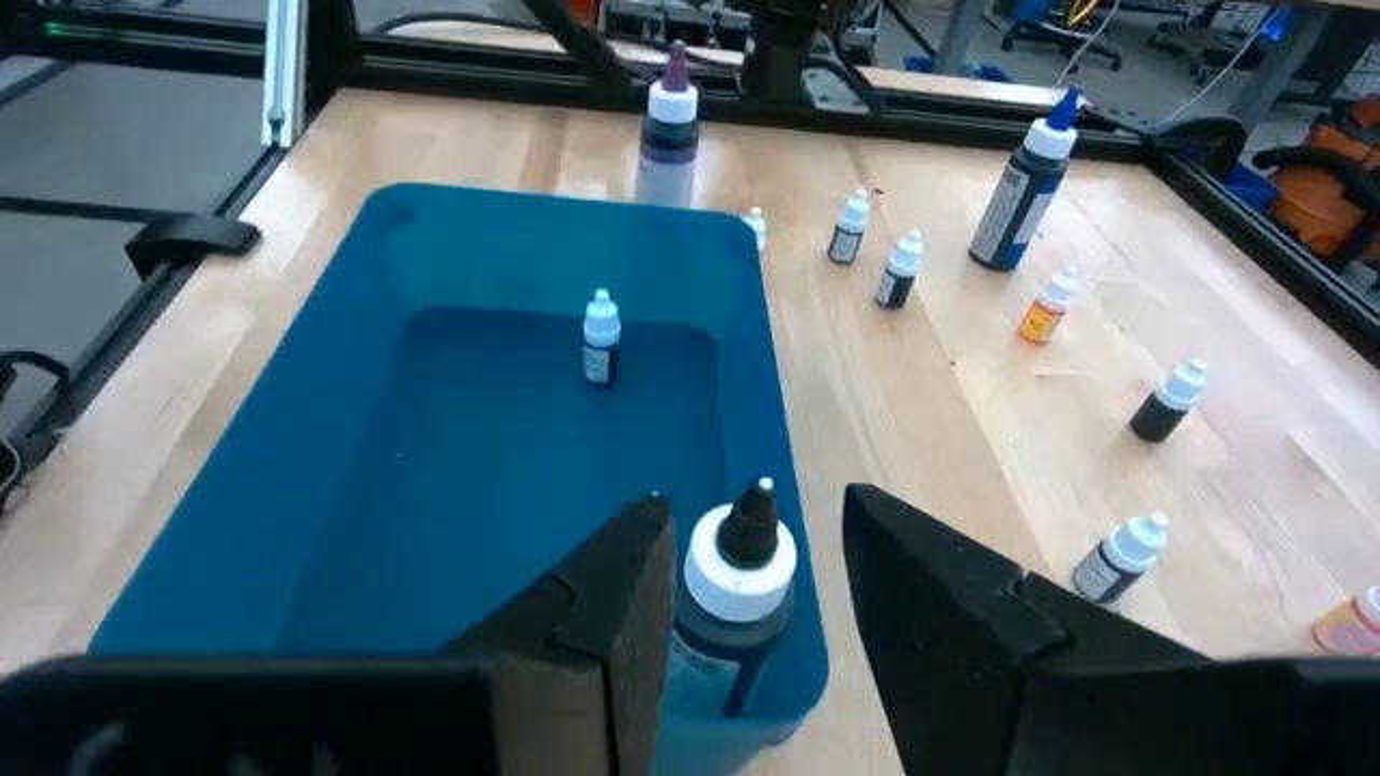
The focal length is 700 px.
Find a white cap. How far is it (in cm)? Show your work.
Pixel: (600, 311)
Opposite edges: (602, 289), (602, 345)
Size in pixels = 345 - 289 = 56 px
Physical size: about 2.6 cm
Depth = focal length * physical size / size in pixels = 700 * 2.6 / 56 = 32.5 cm
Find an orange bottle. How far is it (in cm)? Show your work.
Pixel: (1046, 311)
Opposite edges: (1030, 339), (1072, 268)
Size in pixels = sqrt((1072 - 1030)^2 + (339 - 268)^2) = 82 px
Physical size: about 4.6 cm
Depth = focal length * physical size / size in pixels = 700 * 4.6 / 82 = 39.3 cm
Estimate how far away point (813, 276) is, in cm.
44.5
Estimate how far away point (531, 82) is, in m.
0.576
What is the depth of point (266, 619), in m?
0.236
